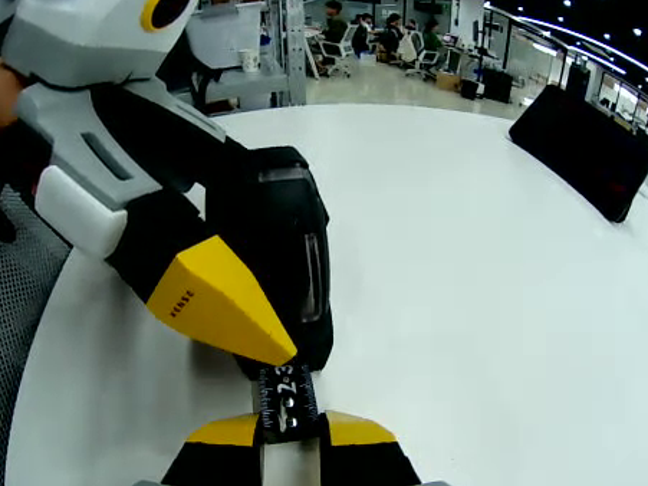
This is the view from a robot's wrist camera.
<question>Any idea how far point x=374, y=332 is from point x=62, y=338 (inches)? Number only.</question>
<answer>7.5</answer>
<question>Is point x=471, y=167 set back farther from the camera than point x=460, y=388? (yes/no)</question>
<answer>yes</answer>
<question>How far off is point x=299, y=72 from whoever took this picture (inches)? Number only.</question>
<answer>32.1</answer>
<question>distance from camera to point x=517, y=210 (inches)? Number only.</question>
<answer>9.9</answer>
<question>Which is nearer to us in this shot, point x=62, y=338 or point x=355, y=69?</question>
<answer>point x=62, y=338</answer>
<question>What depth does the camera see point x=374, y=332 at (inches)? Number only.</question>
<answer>6.0</answer>
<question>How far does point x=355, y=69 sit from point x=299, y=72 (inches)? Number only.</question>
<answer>162.1</answer>
